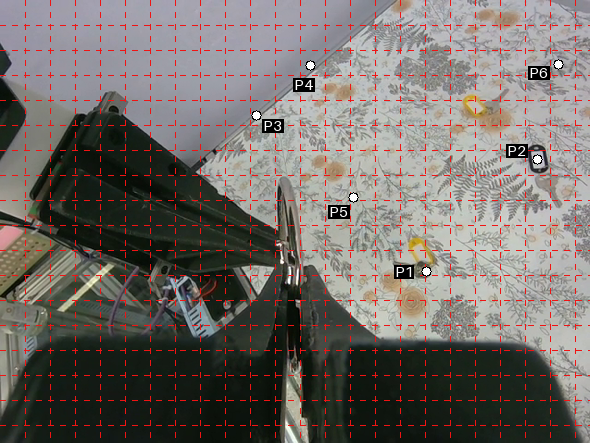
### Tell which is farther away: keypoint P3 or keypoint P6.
Keypoint P3

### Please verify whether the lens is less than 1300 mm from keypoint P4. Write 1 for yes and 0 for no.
1

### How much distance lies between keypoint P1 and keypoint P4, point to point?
551 mm

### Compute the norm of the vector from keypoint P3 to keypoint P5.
344 mm

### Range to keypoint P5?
602 mm

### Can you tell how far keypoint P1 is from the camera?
502 mm

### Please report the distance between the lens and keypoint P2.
505 mm

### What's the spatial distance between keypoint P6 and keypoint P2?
178 mm

